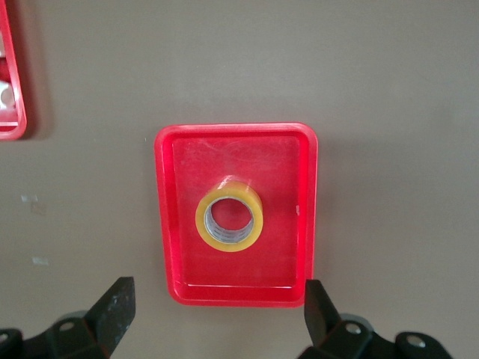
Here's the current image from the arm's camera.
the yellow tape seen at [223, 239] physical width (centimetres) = 11.0
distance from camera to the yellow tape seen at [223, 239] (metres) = 0.496
